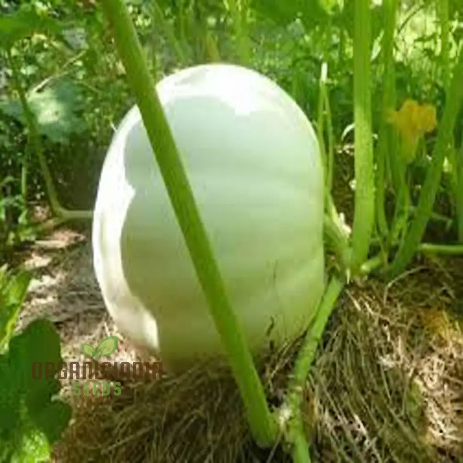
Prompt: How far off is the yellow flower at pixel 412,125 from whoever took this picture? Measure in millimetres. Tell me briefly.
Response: From the lens, the yellow flower at pixel 412,125 is about 1807 millimetres away.

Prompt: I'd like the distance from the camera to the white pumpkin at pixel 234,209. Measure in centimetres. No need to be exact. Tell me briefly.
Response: The depth of the white pumpkin at pixel 234,209 is 175 centimetres.

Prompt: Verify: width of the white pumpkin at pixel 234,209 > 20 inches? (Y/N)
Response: N.

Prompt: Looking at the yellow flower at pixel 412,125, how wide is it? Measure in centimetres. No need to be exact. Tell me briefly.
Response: The yellow flower at pixel 412,125 has a width of 7 centimetres.

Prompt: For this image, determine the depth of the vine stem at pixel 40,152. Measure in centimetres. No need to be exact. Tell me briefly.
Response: In this image, the depth of the vine stem at pixel 40,152 is roughly 231 centimetres.

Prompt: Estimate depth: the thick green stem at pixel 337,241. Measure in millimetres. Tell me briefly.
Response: The thick green stem at pixel 337,241 lies at roughly 1926 millimetres from the camera.

